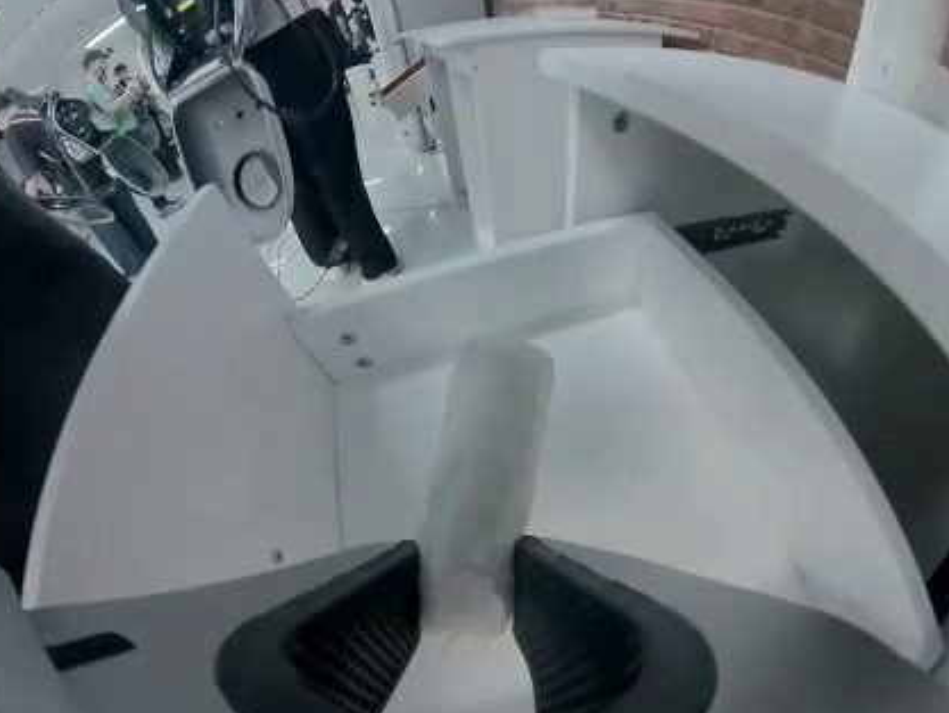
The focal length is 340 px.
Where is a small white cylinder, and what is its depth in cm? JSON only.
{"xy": [490, 440], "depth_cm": 9.8}
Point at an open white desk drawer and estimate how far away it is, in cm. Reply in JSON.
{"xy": [661, 406], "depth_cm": 23.2}
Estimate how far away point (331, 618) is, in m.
0.060
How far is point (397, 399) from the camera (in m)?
0.266
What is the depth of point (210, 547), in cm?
11.2
